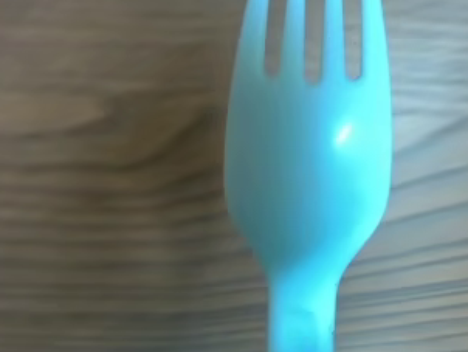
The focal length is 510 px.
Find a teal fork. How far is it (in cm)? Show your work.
Location: (307, 179)
Endpoints: (233, 218), (380, 218)
Span in pixels = 380 - 233 = 147 px
True span ~ 2.7 cm
Depth = focal length * true span / span in pixels = 510 * 2.7 / 147 = 9.4 cm
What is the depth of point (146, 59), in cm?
17.9
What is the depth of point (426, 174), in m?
0.19
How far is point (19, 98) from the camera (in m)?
0.18
